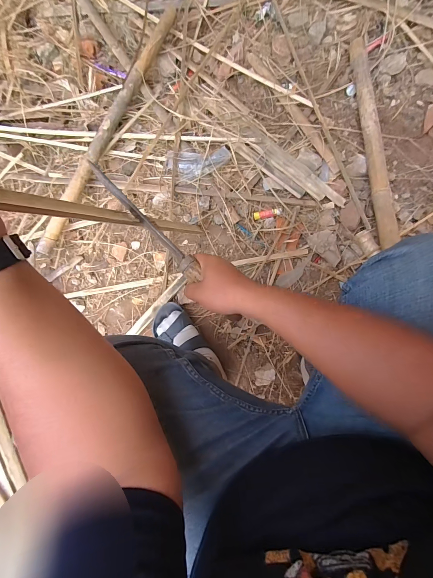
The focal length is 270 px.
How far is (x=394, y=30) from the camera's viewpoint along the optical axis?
2.300 feet

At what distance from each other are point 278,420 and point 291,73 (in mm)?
887

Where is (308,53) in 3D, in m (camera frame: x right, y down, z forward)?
(0.261, -0.666, 0.763)

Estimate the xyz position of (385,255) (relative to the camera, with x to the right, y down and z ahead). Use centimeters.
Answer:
(21.8, -4.3, 34.9)

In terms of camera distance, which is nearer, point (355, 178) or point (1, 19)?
point (355, 178)

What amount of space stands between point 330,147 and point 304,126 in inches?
3.70

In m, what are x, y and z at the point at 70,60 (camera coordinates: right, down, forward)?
(-0.434, -0.680, 0.805)

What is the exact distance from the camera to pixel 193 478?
1.024 ft

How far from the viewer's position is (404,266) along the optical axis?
1.044 feet

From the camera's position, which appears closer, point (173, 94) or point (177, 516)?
point (177, 516)

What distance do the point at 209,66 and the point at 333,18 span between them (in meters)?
0.36

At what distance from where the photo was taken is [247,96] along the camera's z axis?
0.79 m

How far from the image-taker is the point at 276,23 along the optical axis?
2.445 ft

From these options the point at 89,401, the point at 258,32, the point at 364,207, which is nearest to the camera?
the point at 89,401

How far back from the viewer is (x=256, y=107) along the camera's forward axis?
2.566ft

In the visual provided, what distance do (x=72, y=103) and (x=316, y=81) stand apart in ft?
2.30

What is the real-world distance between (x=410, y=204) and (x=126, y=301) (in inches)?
30.46

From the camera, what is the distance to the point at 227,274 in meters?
0.37

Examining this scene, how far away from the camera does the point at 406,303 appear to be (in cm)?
31.1

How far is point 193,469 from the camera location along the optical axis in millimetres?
314

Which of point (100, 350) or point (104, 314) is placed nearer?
point (100, 350)

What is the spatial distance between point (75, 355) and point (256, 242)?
0.59 m

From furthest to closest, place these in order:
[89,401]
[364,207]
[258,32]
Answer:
[258,32] > [364,207] > [89,401]
